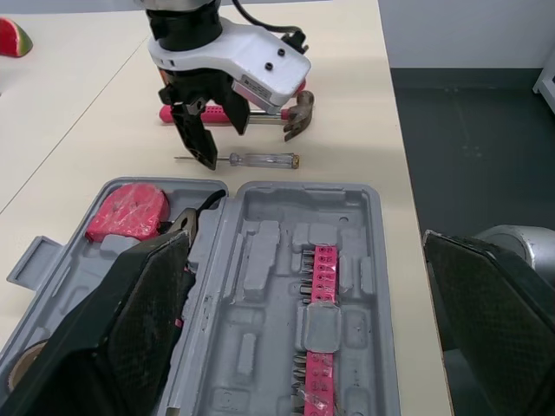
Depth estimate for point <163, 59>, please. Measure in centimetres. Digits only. 23.3
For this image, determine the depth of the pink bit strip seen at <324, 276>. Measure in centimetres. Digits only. 23.5
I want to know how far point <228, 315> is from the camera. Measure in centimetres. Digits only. 23.0
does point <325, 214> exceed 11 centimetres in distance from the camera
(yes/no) yes
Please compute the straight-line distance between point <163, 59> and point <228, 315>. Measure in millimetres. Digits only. 181
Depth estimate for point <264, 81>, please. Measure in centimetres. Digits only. 22.2
